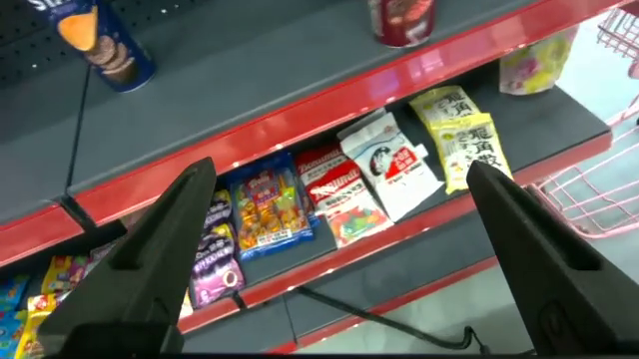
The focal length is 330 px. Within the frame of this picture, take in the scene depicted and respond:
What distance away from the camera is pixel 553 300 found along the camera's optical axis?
81 mm

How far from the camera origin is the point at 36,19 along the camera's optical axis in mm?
470

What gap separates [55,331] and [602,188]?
1468mm

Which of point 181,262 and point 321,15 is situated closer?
point 181,262

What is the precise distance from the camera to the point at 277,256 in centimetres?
70.0

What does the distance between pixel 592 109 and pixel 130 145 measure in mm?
1565

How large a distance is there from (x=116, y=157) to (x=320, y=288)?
805 mm

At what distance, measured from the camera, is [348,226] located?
27.11 inches

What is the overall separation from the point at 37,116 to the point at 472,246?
107.0cm

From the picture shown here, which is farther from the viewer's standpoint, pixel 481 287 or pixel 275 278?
pixel 481 287

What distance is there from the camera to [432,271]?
1.003m

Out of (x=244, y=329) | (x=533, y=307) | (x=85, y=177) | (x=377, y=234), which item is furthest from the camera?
(x=244, y=329)

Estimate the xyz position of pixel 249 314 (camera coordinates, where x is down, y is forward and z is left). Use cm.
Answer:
(40.8, 104.5, 22.0)

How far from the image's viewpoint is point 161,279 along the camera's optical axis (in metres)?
0.082

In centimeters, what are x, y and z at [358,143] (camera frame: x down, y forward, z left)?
(-9.7, 74.1, -9.2)

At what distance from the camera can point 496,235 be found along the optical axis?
0.108 metres

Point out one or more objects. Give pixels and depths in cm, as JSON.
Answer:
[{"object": "snack bags", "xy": [265, 204], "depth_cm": 73.8}]

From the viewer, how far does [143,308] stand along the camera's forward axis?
7.4cm
